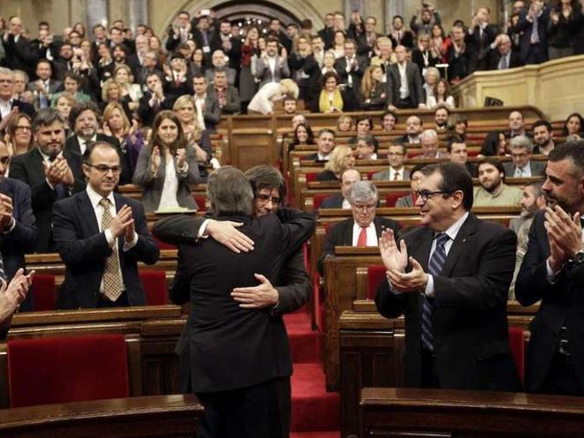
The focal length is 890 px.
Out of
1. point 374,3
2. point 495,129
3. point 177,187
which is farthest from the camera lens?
point 374,3

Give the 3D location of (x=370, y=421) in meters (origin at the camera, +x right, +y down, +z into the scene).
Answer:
(0.19, 0.50, 2.19)

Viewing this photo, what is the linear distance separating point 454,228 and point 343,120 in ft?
22.2

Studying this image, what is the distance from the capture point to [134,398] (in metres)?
2.32

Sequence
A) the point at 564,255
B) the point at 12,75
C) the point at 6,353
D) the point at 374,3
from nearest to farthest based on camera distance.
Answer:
the point at 564,255
the point at 6,353
the point at 12,75
the point at 374,3

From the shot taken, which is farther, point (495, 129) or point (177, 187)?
point (495, 129)

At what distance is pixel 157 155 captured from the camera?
17.4ft

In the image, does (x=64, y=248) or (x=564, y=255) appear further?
(x=64, y=248)

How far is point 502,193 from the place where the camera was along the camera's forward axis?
5980mm

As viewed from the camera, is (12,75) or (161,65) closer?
(12,75)

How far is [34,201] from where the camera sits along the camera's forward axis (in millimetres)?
4035

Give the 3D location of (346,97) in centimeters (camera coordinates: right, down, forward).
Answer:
(67, -149, 1100)

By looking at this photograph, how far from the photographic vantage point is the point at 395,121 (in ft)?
33.6

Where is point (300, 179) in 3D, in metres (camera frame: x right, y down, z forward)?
(0.07, -0.31, 7.04)

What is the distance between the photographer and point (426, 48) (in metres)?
12.5

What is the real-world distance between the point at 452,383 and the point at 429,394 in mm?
324

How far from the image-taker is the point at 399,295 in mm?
2711

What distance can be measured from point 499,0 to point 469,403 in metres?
15.6

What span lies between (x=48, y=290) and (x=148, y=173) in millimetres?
1498

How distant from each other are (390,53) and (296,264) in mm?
9001

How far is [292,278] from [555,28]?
9.85 metres

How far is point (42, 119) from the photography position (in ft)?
14.4

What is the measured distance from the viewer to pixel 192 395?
233cm
